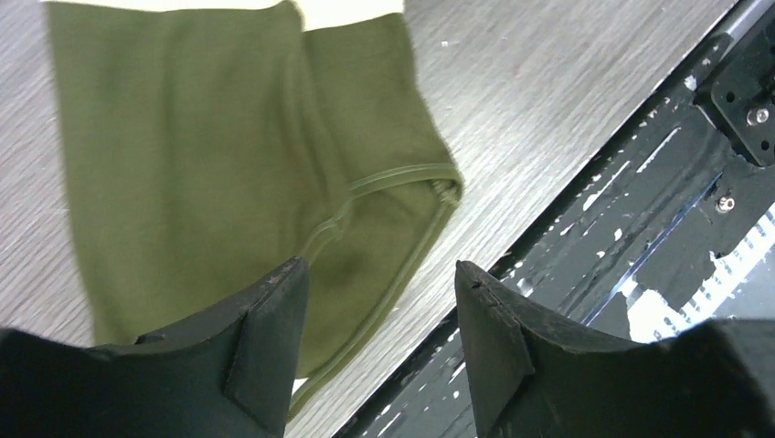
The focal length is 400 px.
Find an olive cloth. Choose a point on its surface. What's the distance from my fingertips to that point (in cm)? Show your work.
Where the fingertips would meet: pixel (380, 268), depth ≈ 14.9 cm
Olive cloth: pixel (257, 154), depth ≈ 18.7 cm
Forward = object depth - fingertip depth = 18.7 - 14.9 = 3.8 cm
Right of the fingertips ≈ -5.9 cm
Down from the fingertips ≈ -4.9 cm
Straight-line distance = sqrt(forward^2 + right^2 + down^2) = sqrt(3.8^2 + (-5.9)^2 + (-4.9)^2) = 8.6 cm
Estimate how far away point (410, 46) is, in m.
0.200
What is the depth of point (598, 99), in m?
0.229
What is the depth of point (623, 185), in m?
0.238
